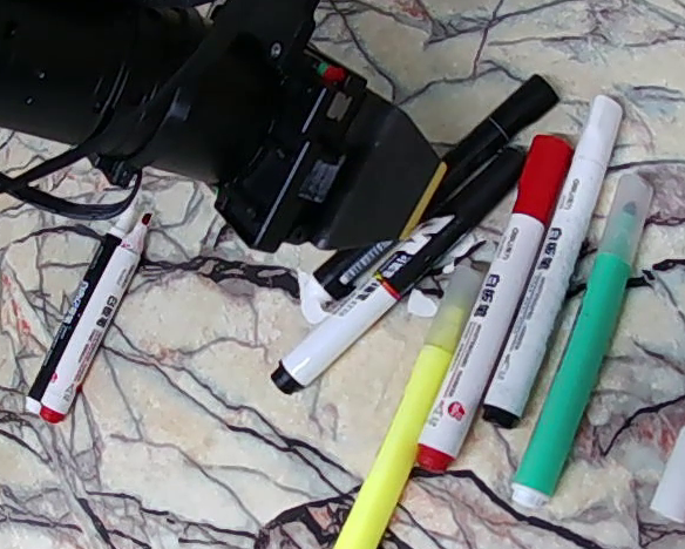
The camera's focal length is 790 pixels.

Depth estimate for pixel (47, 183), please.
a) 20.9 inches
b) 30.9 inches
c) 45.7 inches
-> a
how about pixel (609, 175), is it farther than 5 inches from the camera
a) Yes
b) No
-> a
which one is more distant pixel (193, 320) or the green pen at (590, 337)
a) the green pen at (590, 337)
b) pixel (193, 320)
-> b
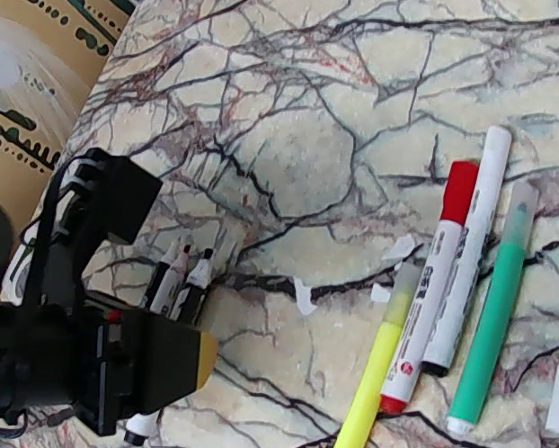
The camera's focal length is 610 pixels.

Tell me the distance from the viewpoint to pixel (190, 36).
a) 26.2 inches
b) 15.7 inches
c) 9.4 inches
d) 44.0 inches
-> a
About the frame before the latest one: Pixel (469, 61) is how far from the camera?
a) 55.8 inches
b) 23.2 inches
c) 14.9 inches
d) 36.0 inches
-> c
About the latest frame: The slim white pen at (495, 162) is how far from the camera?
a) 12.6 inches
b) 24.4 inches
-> a
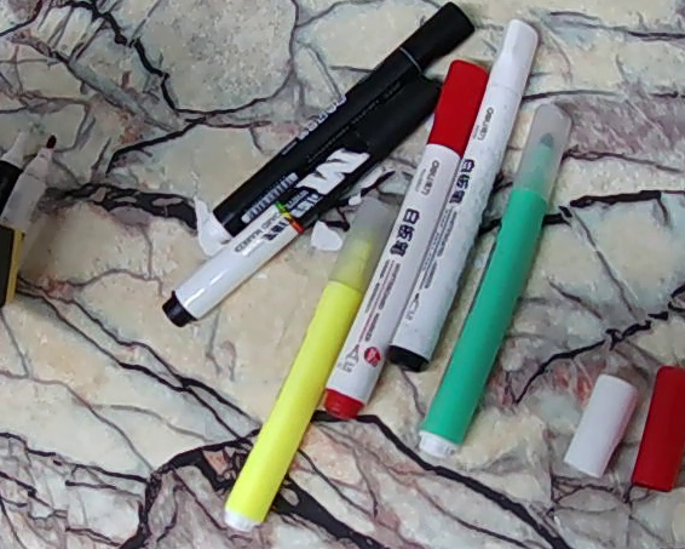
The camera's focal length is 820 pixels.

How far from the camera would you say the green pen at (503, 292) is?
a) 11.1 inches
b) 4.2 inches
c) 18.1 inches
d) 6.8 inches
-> a
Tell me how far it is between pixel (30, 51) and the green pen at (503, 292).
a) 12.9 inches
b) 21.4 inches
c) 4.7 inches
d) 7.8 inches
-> a
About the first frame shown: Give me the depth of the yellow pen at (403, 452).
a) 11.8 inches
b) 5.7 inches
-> a
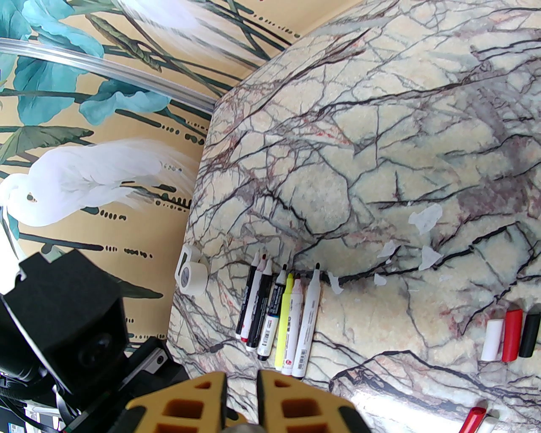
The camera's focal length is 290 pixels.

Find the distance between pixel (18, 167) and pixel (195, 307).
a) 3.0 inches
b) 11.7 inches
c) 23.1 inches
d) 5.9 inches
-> c
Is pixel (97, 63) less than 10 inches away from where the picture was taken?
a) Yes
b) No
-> b
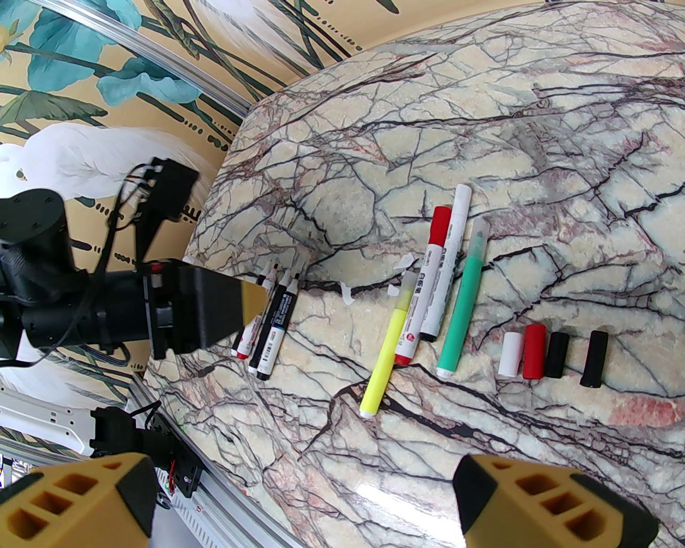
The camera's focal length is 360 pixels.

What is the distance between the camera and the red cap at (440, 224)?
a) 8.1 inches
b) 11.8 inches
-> b
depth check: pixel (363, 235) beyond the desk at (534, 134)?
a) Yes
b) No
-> a
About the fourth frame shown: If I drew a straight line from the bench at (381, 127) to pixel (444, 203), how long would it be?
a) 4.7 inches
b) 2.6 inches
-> a
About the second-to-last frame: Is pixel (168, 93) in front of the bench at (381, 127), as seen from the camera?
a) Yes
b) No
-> b
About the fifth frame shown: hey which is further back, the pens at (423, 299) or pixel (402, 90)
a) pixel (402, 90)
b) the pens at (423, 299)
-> a
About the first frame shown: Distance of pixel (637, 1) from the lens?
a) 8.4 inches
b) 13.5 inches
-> b
